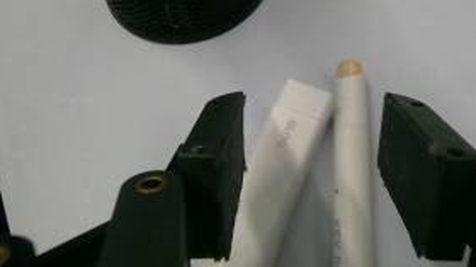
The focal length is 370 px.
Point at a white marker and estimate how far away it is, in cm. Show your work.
Location: (352, 170)
Opposite edges: (335, 179), (371, 179)
Size in pixels = 371 − 335 = 36 px
True size ≈ 1.2 cm
Distance = focal length × true size / size in pixels = 370 × 1.2 / 36 = 12.3 cm
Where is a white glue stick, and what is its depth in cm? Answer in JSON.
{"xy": [283, 162], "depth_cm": 12.1}
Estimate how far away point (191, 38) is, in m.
0.165
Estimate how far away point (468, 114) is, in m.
0.144
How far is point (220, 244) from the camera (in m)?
0.073
